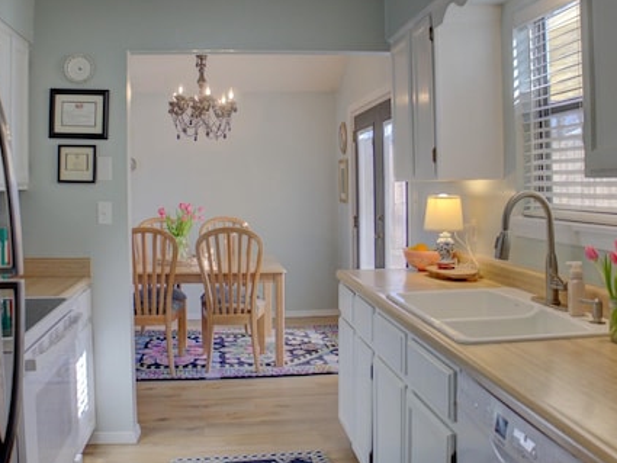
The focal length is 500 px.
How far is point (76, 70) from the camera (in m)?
2.70
